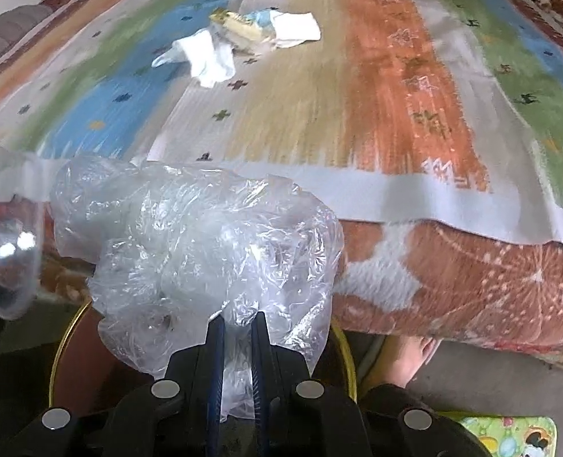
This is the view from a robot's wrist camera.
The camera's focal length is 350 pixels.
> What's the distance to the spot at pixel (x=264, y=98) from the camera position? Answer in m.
0.321 metres
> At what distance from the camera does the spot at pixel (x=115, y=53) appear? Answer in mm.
452 millimetres
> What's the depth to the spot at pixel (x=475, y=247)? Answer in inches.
9.4 inches
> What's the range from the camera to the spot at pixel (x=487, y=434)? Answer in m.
0.386 metres
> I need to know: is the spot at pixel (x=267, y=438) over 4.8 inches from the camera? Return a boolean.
false
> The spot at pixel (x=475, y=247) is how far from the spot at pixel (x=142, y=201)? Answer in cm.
23.2 centimetres
